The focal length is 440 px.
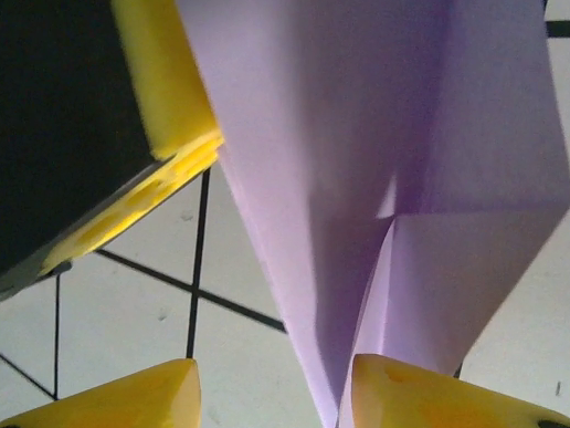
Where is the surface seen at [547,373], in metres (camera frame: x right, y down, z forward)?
(0.068, 0.041, 0.114)

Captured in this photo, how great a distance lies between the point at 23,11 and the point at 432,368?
0.13m

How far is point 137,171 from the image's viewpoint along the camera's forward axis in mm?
64

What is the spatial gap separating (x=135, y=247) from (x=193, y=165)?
121 mm

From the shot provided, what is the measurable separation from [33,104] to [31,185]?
12 mm

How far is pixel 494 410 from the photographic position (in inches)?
2.63

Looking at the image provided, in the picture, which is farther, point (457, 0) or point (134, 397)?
point (457, 0)

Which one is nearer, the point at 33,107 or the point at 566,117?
the point at 33,107

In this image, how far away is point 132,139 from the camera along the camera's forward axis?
6.4 cm

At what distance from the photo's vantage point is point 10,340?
269mm

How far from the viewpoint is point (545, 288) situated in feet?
0.37

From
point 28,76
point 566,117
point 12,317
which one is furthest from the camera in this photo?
point 12,317

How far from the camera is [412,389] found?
0.07 m

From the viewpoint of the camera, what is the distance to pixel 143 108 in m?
0.06

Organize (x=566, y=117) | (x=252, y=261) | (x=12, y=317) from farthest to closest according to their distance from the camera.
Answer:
(x=12, y=317) → (x=252, y=261) → (x=566, y=117)

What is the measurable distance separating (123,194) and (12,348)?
0.27 metres

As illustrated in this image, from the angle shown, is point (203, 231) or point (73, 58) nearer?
point (73, 58)

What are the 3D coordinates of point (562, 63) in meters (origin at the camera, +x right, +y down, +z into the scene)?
(0.066, -0.036, 0.107)

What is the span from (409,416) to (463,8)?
3.90 inches

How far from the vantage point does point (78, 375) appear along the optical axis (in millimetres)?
230

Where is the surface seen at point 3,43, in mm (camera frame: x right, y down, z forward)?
(-41, -25, 61)

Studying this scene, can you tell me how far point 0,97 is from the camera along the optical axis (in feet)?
0.20

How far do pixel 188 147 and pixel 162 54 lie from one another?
0.01m
